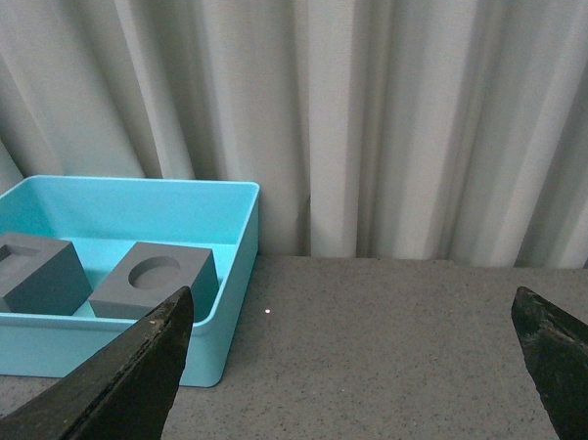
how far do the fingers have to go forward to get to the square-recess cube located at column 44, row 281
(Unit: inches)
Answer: 9.3 in
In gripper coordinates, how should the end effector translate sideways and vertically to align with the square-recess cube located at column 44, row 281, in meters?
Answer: 0.291 m to the left, 0.197 m down
